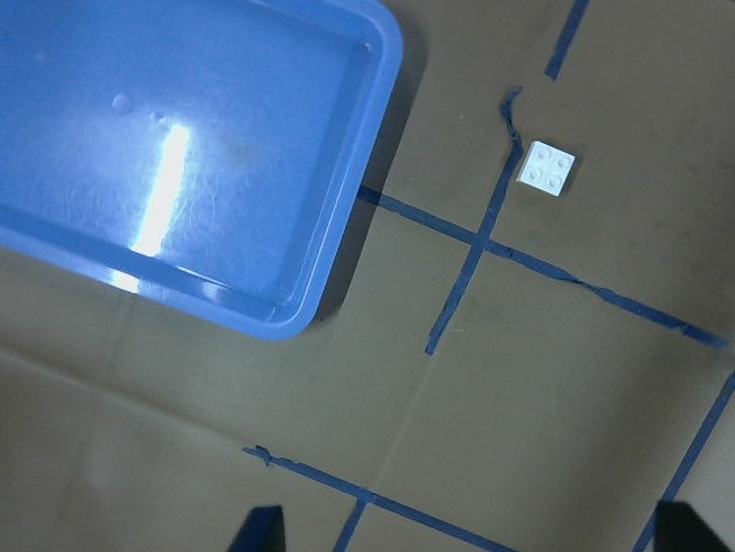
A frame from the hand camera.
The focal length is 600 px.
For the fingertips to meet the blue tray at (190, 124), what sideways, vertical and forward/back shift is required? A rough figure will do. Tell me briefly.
8 in to the left, 6 in up and 13 in forward to get there.
